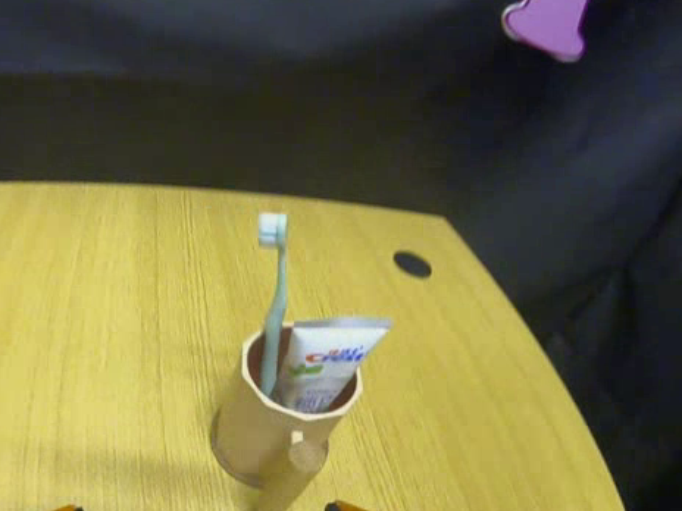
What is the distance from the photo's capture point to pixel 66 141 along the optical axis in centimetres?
42.5

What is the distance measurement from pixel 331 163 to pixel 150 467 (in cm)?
39.5

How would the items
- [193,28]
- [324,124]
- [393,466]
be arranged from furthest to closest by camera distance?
[324,124] > [193,28] > [393,466]

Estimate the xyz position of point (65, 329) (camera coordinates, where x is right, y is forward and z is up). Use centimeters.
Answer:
(-20.0, 29.6, -5.8)

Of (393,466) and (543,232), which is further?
(543,232)

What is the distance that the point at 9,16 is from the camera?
0.313 metres

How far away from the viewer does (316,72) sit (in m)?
0.437

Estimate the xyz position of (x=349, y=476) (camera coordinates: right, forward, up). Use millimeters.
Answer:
(13, 281, -163)

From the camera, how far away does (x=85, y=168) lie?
1.490 feet

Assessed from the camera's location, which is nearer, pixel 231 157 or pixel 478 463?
pixel 478 463

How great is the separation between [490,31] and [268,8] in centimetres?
22.4

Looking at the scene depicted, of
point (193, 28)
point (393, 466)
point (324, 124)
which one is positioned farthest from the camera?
point (324, 124)

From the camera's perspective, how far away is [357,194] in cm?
55.2

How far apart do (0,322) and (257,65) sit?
350mm

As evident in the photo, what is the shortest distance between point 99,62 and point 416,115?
1.064ft

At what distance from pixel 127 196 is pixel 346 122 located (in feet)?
0.819

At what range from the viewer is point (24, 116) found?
388 mm

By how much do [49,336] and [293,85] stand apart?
34.6 centimetres

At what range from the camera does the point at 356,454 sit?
11.70 inches

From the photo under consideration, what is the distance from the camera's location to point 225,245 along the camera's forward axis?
0.440 metres

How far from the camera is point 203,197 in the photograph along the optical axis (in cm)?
50.0

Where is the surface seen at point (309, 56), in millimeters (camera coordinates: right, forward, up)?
(-17, 424, 221)
